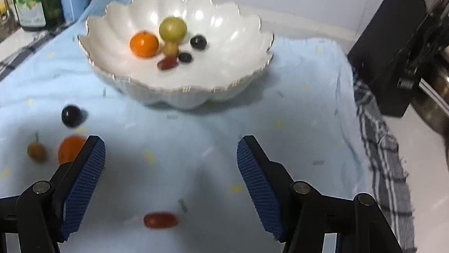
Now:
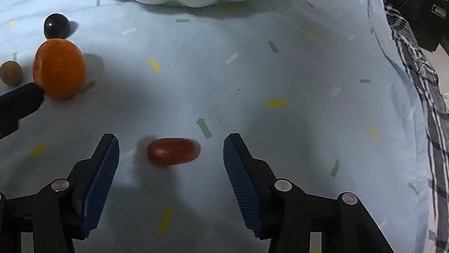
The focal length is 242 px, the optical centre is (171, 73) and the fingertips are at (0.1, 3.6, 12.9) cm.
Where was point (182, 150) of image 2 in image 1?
[167, 219]
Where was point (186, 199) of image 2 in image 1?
[170, 252]
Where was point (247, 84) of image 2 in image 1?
[218, 172]
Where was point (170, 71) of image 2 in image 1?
[160, 162]
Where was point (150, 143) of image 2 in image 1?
[145, 215]
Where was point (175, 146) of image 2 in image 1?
[162, 217]
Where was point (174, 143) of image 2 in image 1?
[161, 215]
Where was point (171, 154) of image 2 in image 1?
[159, 222]
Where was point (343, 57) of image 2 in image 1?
[301, 144]
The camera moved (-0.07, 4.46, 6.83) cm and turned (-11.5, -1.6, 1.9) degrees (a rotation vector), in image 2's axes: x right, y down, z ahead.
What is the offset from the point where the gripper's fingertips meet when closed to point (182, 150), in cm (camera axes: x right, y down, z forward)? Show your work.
Match in image 1: (167, 219)
Lens distortion: too large to triangulate
Estimated depth ≈ 13.7 cm
Right of the camera ≈ 0.7 cm
Down from the camera ≈ 4.5 cm
Offset = (right, down, depth) - fingertips = (0.7, 4.5, 13.7) - (0.1, 3.6, 12.9) = (0.6, 0.9, 0.8) cm
Would the fingertips close on that exact spot? maybe
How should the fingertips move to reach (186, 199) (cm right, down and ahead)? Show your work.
Match in image 1: (170, 252)
Lens distortion: too large to triangulate
Estimated depth ≈ 12.4 cm
Right of the camera ≈ 0.9 cm
Down from the camera ≈ 7.2 cm
Offset = (right, down, depth) - fingertips = (0.9, 7.2, 12.4) - (0.1, 3.6, 12.9) = (0.8, 3.6, -0.5) cm
Would the fingertips close on that exact spot? no
